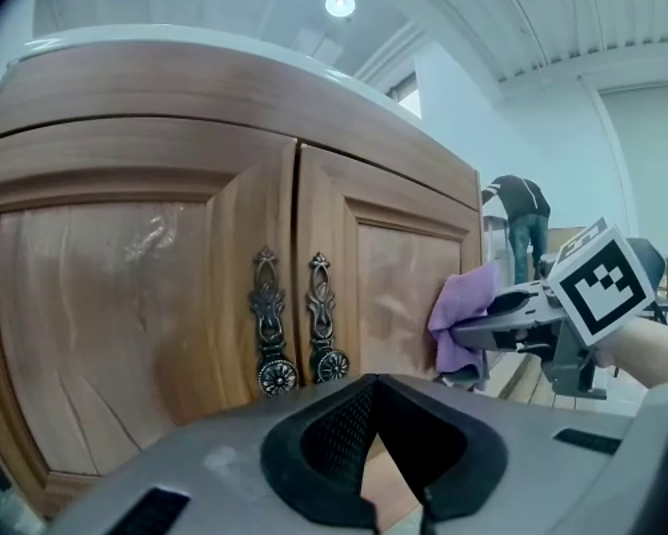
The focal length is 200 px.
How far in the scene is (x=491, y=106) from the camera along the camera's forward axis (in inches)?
64.73

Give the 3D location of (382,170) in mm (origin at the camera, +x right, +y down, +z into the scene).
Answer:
(40, -87, 166)

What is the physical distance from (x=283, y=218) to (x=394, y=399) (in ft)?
0.391

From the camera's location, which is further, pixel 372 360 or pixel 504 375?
pixel 504 375

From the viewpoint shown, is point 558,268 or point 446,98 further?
point 446,98

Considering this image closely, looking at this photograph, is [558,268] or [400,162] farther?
[400,162]

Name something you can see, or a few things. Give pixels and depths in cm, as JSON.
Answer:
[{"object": "cloth", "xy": [463, 315], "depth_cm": 18.0}, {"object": "handles", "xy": [268, 308], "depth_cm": 11.8}]

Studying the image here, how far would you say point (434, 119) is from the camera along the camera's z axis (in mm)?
2427

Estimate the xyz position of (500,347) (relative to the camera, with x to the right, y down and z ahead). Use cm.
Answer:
(15.8, 7.8, 14.4)

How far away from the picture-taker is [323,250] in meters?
0.138

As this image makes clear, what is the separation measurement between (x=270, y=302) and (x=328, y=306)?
0.127 ft

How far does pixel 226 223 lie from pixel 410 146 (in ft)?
0.615

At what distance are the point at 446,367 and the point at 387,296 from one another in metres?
0.115

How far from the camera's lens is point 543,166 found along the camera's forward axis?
1.259 meters

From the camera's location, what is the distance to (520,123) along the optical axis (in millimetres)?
1387

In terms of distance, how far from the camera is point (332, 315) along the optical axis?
13.8 cm

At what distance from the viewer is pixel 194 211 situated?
10.9 cm

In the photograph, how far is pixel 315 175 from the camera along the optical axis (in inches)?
5.38
